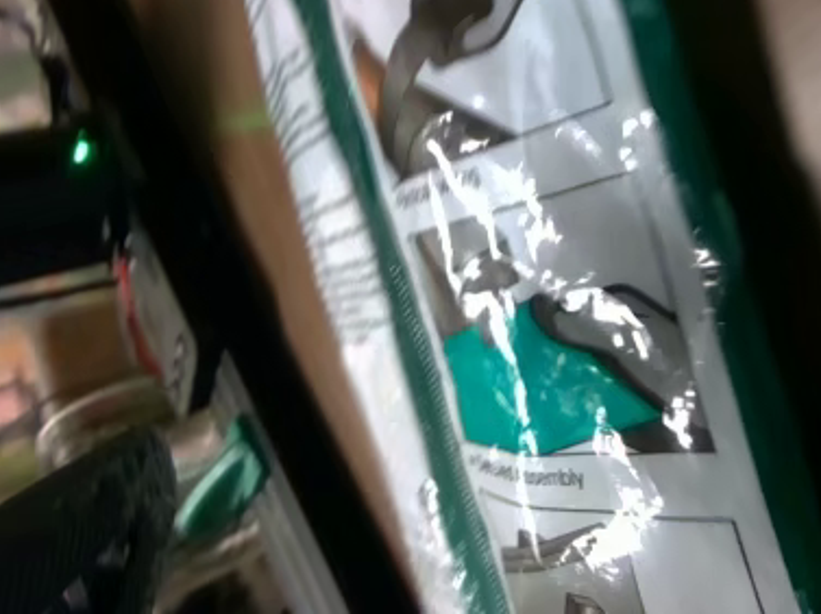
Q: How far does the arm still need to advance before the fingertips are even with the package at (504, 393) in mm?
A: 25
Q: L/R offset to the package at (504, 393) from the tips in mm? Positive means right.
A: 4
